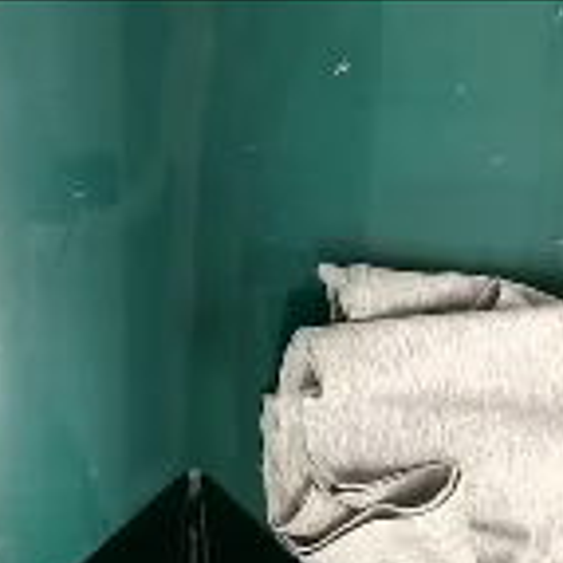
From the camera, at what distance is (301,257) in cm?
41.4

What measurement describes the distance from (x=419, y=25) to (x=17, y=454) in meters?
0.249

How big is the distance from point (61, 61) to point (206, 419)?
165mm

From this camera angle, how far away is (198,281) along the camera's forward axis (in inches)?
15.94

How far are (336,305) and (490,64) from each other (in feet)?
0.393

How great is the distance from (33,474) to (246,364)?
106 mm

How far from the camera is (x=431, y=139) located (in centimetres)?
41.7

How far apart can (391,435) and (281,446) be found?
0.157 ft

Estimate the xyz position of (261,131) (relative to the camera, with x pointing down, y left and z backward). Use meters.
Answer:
(-0.062, 0.008, -0.398)

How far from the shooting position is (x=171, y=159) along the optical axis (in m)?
0.391

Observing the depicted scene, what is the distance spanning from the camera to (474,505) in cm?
42.8

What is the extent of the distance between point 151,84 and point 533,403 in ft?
0.706

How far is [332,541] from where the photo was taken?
0.415 metres

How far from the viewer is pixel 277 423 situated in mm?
411

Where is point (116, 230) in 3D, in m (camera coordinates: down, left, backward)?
(-0.021, 0.068, -0.391)

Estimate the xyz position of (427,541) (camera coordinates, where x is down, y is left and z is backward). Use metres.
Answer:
(0.116, -0.065, -0.422)

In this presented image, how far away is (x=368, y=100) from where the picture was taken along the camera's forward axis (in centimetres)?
40.7

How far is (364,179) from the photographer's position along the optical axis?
1.356ft
